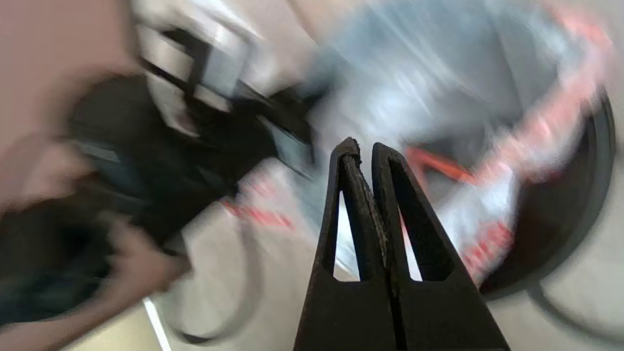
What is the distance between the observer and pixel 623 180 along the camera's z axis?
1.519 feet

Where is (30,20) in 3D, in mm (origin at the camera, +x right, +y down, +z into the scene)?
(-456, -252, 681)

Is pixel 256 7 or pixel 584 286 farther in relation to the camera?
pixel 256 7

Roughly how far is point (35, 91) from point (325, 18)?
0.494 m

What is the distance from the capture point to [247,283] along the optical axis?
90.1cm

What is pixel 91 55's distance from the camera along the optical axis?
0.769m

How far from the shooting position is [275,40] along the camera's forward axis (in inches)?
27.14

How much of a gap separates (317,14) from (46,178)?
0.535 metres

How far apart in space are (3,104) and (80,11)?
0.213 m

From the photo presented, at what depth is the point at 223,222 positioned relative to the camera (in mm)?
902

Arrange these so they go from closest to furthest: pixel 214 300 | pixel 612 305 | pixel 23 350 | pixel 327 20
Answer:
pixel 612 305, pixel 327 20, pixel 23 350, pixel 214 300

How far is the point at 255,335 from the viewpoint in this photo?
0.929 m

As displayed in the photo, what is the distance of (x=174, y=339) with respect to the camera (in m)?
1.141

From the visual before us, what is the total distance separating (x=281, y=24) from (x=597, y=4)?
0.447 meters

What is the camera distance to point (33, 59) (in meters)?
0.691

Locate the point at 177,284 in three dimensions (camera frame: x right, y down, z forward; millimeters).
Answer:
(-334, 274, 1039)

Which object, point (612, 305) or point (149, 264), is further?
point (149, 264)
